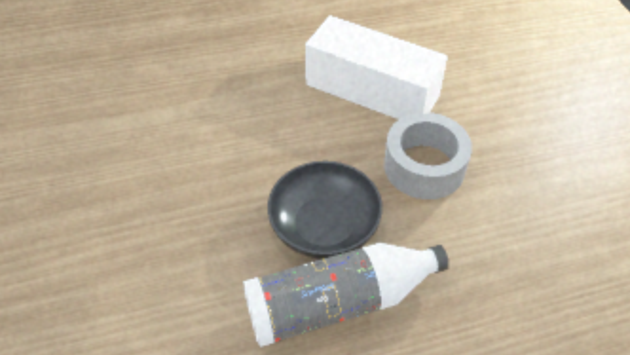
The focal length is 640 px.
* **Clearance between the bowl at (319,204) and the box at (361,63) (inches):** 5.4 in
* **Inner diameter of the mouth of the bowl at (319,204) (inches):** 5.2 in
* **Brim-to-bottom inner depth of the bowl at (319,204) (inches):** 1.3 in
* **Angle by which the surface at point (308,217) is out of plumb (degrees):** 90°
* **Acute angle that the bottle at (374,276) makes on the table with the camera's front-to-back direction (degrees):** 73°
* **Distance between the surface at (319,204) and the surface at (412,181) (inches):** 4.8 in
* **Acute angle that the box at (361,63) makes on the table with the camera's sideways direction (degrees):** 28°
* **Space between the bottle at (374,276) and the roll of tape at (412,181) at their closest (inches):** 3.7 in
